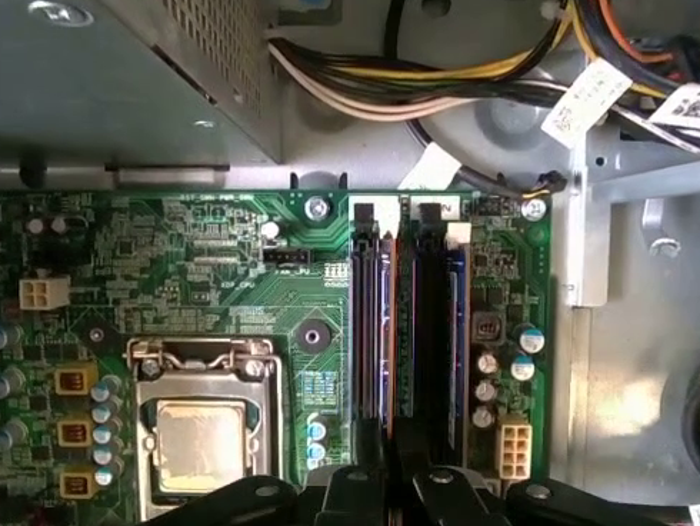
- estimated depth of the spot at (320, 416): 19 cm
- distance camera to the spot at (292, 6): 20 cm
- sensor-to-processor located at (199, 446) distance: 19 cm
- distance the processor located at (199, 446) to the spot at (292, 6): 15 cm
- the spot at (697, 203) range from camera: 21 cm
- camera depth of the spot at (289, 33): 20 cm
- closest between the spot at (432, 140) and the spot at (590, 106): the spot at (590, 106)
- lens-to-spot at (105, 396) distance: 19 cm
